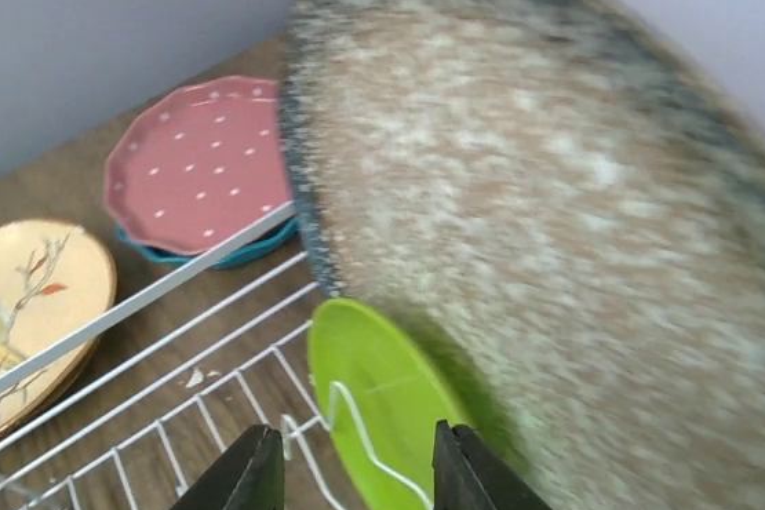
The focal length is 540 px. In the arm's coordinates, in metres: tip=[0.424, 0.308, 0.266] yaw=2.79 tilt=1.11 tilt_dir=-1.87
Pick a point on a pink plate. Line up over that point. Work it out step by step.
Pink plate: at (193, 159)
Spot straight below the gripper: below the image
Offset right in the image ~ -0.170 m
Offset up in the image ~ 0.337 m
Image right, in the arm's axes = (cos(yaw), sin(yaw)) = (cos(2.79), sin(2.79)) = (-0.939, 0.344)
Image up, in the arm's axes = (-sin(yaw), cos(yaw)) = (-0.344, -0.939)
Move = offset right * image right + offset up * image up = -0.170 * (-0.939, 0.344) + 0.337 * (-0.344, -0.939) = (0.044, -0.375) m
Goal = tip + move = (0.424, 0.308) + (0.044, -0.375) = (0.468, -0.067) m
Length of the move = sqrt(0.044**2 + (-0.375)**2) = 0.378 m
Lined up before moving (within 0.02 m)? 0.378 >= 0.02, so no
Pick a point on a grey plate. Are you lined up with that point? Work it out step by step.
Grey plate: at (531, 235)
Spot straight below the gripper: below the image
Offset right in the image ~ 0.050 m
Offset up in the image ~ 0.076 m
Image right, in the arm's axes = (cos(yaw), sin(yaw)) = (cos(2.79), sin(2.79)) = (-0.939, 0.344)
Image up, in the arm's axes = (-sin(yaw), cos(yaw)) = (-0.344, -0.939)
Move = offset right * image right + offset up * image up = 0.050 * (-0.939, 0.344) + 0.076 * (-0.344, -0.939) = (-0.073, -0.054) m
Goal = tip + move = (0.424, 0.308) + (-0.073, -0.054) = (0.351, 0.254) m
Length of the move = sqrt((-0.073)**2 + (-0.054)**2) = 0.091 m
Lined up (within 0.02 m)? 0.091 >= 0.02, so no
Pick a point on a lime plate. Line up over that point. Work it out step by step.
Lime plate: at (379, 393)
Spot straight below the gripper: below the image
Offset right in the image ~ -0.006 m
Offset up in the image ~ 0.083 m
Image right, in the arm's axes = (cos(yaw), sin(yaw)) = (cos(2.79), sin(2.79)) = (-0.939, 0.344)
Image up, in the arm's axes = (-sin(yaw), cos(yaw)) = (-0.344, -0.939)
Move = offset right * image right + offset up * image up = -0.006 * (-0.939, 0.344) + 0.083 * (-0.344, -0.939) = (-0.023, -0.080) m
Goal = tip + move = (0.424, 0.308) + (-0.023, -0.080) = (0.401, 0.228) m
Length of the move = sqrt((-0.023)**2 + (-0.080)**2) = 0.083 m
Lined up before moving (within 0.02 m)? 0.083 >= 0.02, so no
